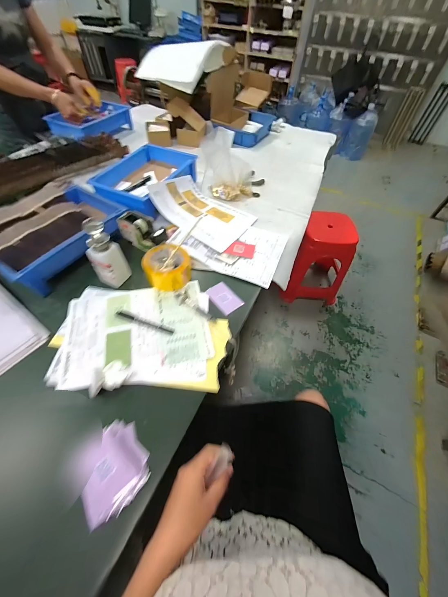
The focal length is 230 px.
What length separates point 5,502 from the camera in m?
0.485

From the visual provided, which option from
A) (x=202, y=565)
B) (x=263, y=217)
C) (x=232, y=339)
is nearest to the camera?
(x=202, y=565)

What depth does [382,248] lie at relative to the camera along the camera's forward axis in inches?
71.20

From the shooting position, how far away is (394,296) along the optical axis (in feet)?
4.668

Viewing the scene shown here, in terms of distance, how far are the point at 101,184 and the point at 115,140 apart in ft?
1.106

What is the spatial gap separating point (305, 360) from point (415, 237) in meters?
1.392

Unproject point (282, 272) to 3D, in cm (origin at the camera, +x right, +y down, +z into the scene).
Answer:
(15.8, -6.9, 62.4)

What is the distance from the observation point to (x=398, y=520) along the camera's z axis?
87.2cm

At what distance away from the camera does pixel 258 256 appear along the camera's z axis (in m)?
0.634

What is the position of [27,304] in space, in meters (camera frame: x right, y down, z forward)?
(-0.442, 0.014, 0.520)

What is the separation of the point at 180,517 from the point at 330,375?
107.0cm

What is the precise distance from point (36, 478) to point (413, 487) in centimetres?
131.1

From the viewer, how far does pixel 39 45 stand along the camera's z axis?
99.6 cm

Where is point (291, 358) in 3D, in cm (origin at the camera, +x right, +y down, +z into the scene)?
(36.4, 32.4, 124.5)

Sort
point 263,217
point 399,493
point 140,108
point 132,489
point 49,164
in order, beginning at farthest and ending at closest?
point 140,108 → point 399,493 → point 49,164 → point 263,217 → point 132,489

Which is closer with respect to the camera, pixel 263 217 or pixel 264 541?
pixel 264 541

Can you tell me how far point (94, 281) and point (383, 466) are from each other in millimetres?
1299

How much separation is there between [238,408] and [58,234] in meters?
0.631

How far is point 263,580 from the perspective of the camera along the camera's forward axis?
0.711 ft

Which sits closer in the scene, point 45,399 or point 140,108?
point 45,399

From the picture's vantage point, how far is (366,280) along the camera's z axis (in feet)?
5.053

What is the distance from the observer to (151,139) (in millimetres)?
959

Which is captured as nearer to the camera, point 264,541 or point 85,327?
point 264,541
